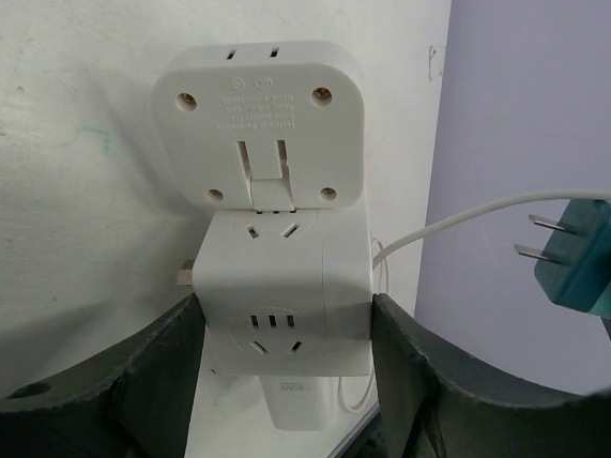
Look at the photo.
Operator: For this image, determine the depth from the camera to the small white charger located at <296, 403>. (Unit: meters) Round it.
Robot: 0.19 meters
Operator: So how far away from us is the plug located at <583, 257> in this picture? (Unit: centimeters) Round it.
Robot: 15 centimeters
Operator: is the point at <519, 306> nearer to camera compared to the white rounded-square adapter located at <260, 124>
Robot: no
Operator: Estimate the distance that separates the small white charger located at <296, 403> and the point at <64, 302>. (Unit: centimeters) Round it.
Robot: 11 centimeters
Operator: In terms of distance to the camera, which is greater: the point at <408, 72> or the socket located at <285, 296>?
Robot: the point at <408, 72>
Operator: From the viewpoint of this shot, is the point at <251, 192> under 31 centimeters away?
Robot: yes
